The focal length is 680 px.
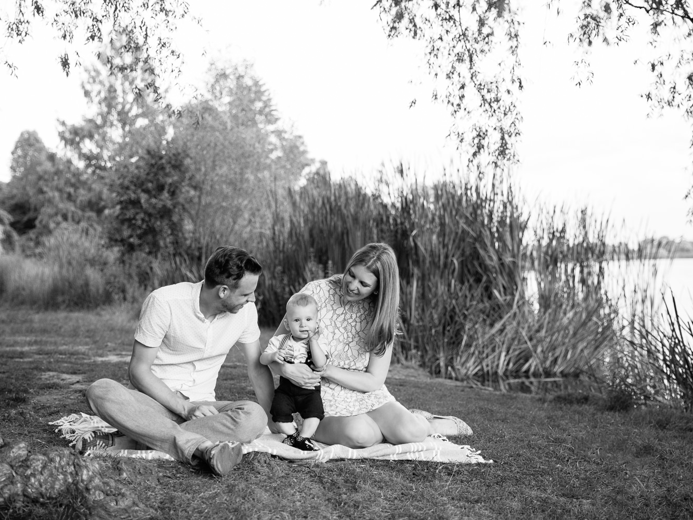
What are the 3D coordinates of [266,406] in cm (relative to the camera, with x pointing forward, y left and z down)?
(398, 47, 86)

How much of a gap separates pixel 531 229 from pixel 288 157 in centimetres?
1974

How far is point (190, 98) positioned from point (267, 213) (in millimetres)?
8437

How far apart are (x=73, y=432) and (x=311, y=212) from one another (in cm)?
714

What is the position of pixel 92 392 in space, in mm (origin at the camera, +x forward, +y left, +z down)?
(3497, 1305, 683)

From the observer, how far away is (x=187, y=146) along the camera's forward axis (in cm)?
2087

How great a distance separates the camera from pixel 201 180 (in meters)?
20.6

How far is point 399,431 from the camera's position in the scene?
13.2ft

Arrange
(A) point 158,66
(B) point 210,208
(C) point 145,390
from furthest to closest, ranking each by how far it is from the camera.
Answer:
(B) point 210,208 → (A) point 158,66 → (C) point 145,390

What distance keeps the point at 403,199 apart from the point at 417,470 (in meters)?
6.28

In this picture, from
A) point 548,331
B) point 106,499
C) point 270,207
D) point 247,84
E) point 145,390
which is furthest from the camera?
point 247,84

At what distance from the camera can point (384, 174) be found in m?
9.95

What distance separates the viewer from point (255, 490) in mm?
3175

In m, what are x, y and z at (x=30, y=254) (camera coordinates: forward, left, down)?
(22.13, 10.29, -0.18)

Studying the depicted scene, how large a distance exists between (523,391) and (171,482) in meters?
6.25

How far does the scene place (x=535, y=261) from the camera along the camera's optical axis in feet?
30.3

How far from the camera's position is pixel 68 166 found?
38420 millimetres

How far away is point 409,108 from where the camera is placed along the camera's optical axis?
732 centimetres

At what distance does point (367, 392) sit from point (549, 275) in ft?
19.2

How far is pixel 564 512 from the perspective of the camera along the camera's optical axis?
3.33 metres

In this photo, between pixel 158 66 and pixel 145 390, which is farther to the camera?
pixel 158 66

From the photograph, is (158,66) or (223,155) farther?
(223,155)
